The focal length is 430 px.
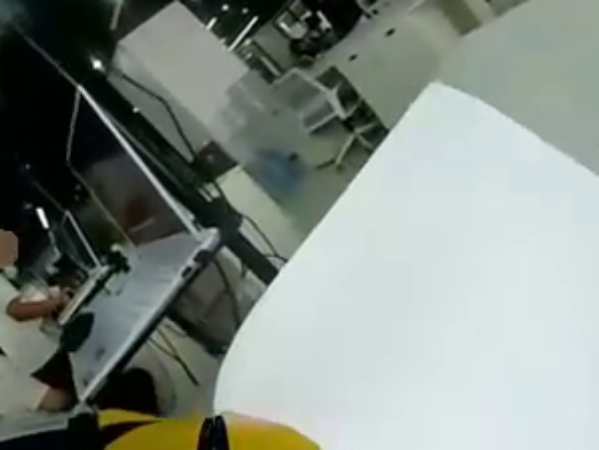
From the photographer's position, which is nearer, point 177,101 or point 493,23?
point 493,23

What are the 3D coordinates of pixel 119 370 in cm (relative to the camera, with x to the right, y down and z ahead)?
(-19.7, 16.6, 42.6)

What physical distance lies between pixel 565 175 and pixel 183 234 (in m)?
0.436

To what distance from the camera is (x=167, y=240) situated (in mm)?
610

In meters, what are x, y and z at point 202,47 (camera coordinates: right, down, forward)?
(-1.020, -2.016, 4.401)

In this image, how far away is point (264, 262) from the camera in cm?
68.7

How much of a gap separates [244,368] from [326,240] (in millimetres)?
230

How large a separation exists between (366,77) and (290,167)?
163.9 cm

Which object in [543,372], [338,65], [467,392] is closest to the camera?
[543,372]

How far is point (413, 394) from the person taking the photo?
27.4 centimetres

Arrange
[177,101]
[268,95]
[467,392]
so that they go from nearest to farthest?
[467,392] → [268,95] → [177,101]

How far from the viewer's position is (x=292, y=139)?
146.85 inches

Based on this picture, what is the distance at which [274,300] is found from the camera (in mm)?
592

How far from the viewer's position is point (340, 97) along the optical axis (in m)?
3.105

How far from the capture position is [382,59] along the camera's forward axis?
2.492 metres

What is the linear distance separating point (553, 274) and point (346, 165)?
10.586 feet

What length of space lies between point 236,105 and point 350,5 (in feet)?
6.572

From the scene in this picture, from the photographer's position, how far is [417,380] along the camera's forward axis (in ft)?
0.930

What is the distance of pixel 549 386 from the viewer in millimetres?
196

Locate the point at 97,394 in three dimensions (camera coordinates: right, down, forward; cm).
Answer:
(-22.0, 19.4, 41.1)

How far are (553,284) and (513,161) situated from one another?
19.2 centimetres

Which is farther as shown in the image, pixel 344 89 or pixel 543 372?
pixel 344 89

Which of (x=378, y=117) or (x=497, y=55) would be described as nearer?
(x=497, y=55)
